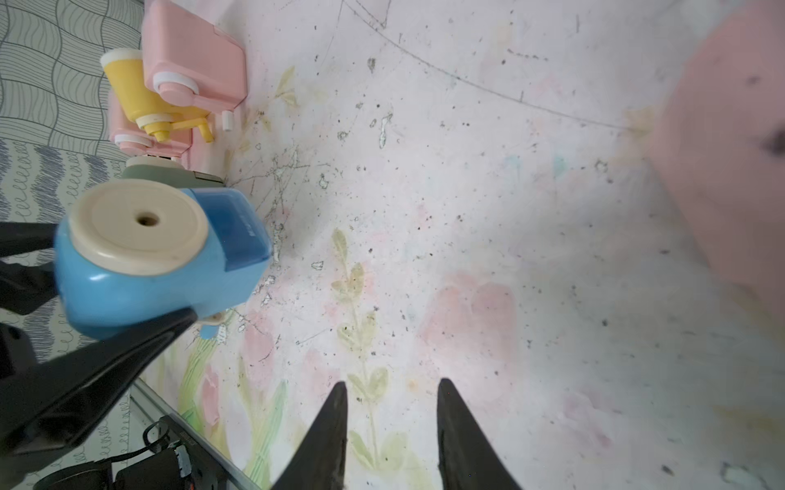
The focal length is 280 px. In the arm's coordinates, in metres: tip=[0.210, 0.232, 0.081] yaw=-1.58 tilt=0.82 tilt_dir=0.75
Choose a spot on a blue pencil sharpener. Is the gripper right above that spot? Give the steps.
Blue pencil sharpener: at (159, 249)
Going straight down, the gripper lands at: (465, 350)
Gap right in the picture ~ -0.099 m
Gap up in the picture ~ 0.049 m
Picture right, in the arm's axes = (cos(yaw), sin(yaw)) = (cos(-1.58), sin(-1.58)) = (-0.009, -1.000)
Picture up, in the arm's axes = (-sin(yaw), cos(yaw)) = (1.000, -0.009)
Move = gap right * picture right + gap up * picture up = -0.099 * (-0.009, -1.000) + 0.049 * (1.000, -0.009) = (0.050, 0.099) m
Target = tip + move = (0.210, 0.232) + (0.050, 0.099) = (0.260, 0.331) m
Distance to move = sqrt(0.050**2 + 0.099**2) = 0.111 m
Lined up (within 0.02 m)? 0.111 >= 0.02, so no
